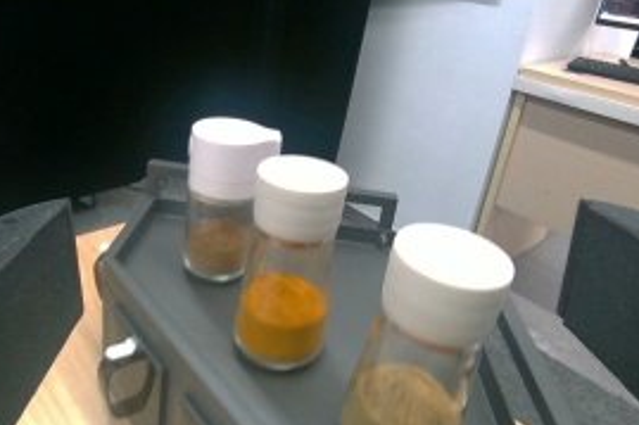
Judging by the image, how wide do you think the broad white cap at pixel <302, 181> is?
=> Maybe 2.0 inches.
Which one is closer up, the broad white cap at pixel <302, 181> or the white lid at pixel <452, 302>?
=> The white lid, it seems.
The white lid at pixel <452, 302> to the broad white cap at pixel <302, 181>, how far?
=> It comes to 4.5 inches.
